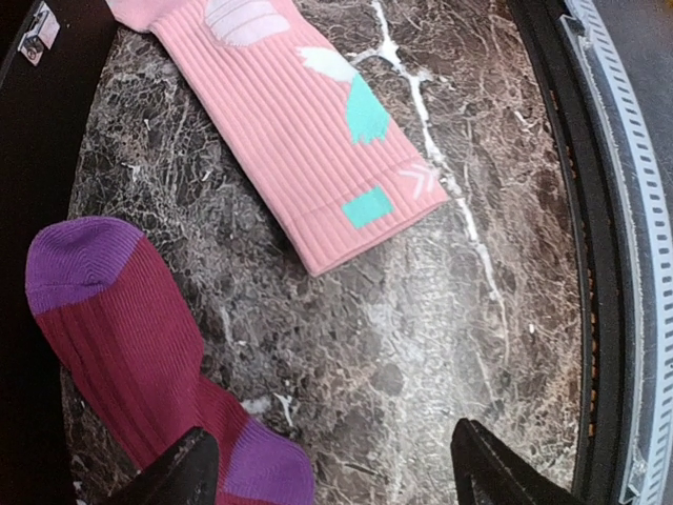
### Work out how far the surface at x=593, y=119 is from the surface at x=358, y=179. Use inches. Just the number.
7.9

### distance from camera to the surface at x=147, y=360? Use inches. Just the number.
5.9

### Work out how far the surface at x=310, y=277 is from the camera's viewpoint. Use inches. Just the number.
6.7

### Does the surface at x=358, y=179 lie beyond 10 in of the camera? Write 1 for yes and 0 for no.
0

### Tell me the distance between the surface at x=565, y=409 and the surface at x=296, y=374. Use inches. Just the number.
6.5

### camera to the surface at x=296, y=374 distance pls
Use inches. Just the number.
6.4

